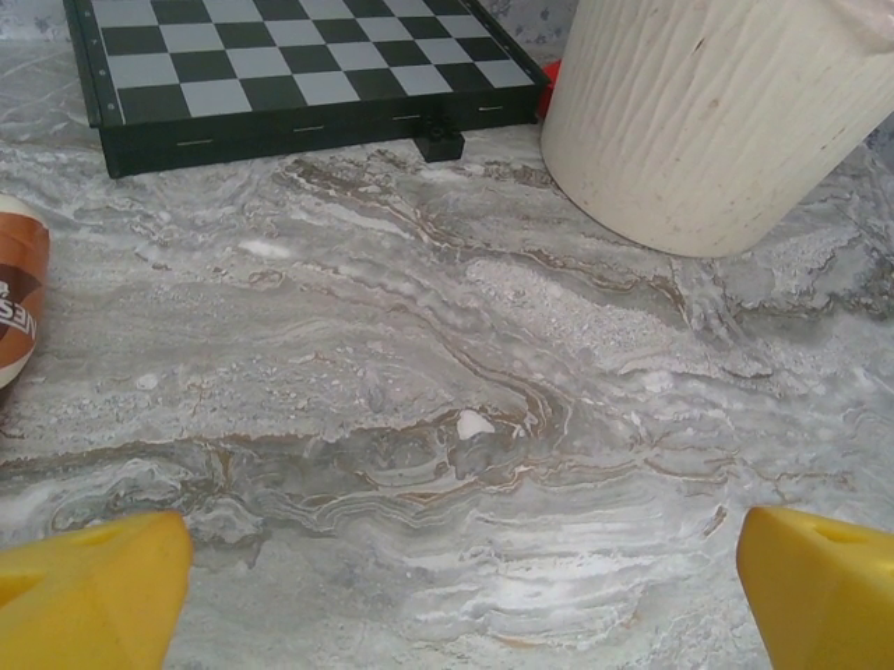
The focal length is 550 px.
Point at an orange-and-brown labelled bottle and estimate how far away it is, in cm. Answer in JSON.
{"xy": [23, 231], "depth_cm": 27.2}
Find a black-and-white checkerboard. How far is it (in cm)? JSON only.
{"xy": [185, 59], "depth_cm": 39.7}
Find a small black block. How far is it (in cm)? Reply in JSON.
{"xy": [439, 140], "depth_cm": 43.8}
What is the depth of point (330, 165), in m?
0.422
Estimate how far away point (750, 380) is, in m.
0.376
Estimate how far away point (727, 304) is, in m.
0.415
